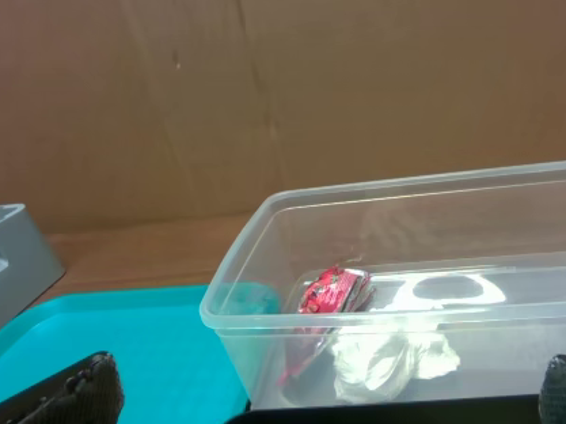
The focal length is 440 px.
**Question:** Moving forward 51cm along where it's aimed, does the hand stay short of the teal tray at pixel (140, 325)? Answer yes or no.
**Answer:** No.

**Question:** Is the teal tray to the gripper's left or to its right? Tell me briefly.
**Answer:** I'd say left.

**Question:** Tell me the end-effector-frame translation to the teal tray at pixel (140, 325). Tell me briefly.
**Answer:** Move the gripper 19.2cm left, 21.4cm down and 28.4cm forward.

